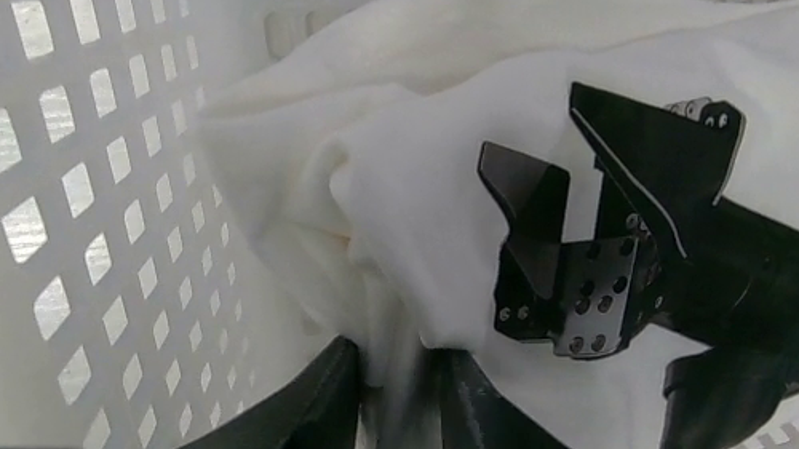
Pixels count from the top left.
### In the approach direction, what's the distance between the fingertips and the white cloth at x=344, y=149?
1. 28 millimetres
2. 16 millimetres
2

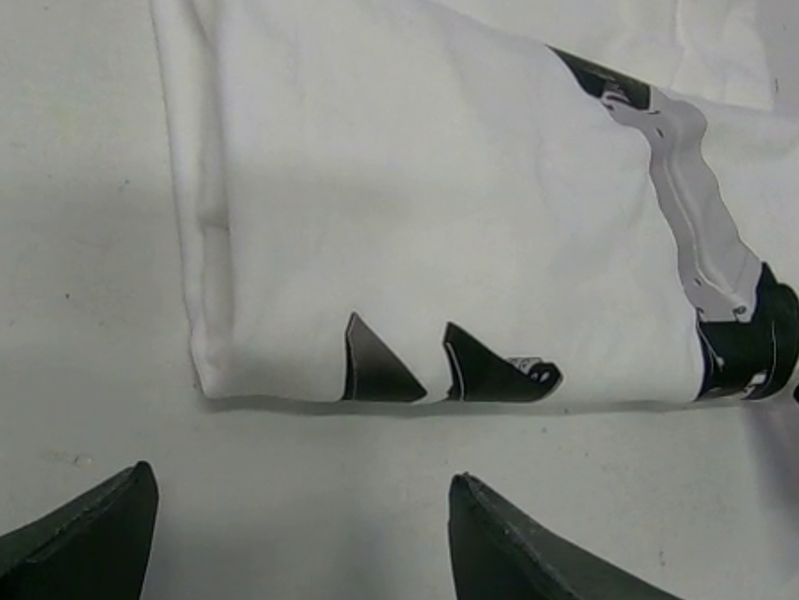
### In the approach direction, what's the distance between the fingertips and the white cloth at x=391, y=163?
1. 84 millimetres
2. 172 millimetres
1

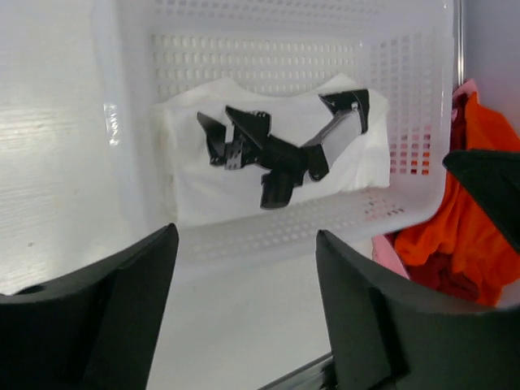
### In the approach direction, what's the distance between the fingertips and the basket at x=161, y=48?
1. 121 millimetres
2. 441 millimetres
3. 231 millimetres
3

